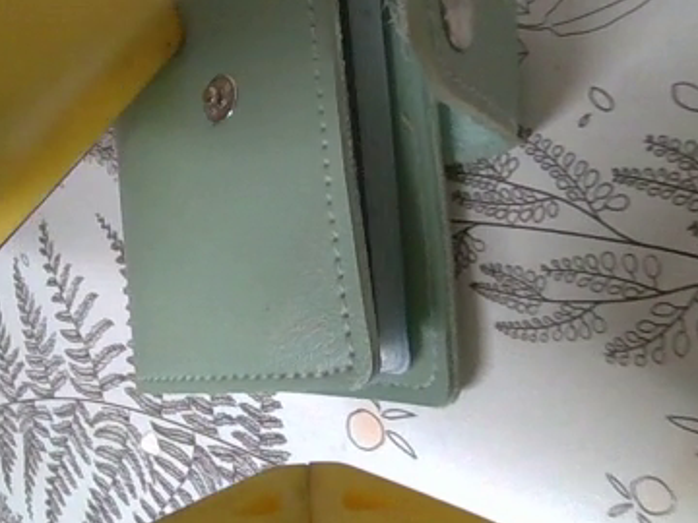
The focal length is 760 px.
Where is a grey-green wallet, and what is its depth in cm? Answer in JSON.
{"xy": [270, 217], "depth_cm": 12.6}
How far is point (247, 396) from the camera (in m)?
0.165
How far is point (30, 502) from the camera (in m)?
0.227
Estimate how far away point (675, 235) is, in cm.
10.8
